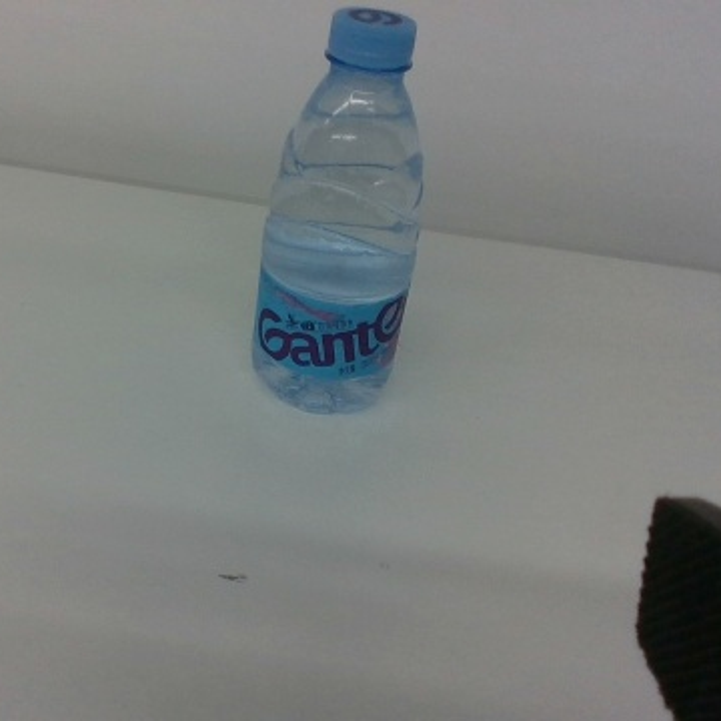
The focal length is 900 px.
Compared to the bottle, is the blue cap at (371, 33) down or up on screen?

Up.

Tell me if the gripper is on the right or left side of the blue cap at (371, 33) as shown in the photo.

Left.

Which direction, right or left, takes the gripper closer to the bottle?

Right.

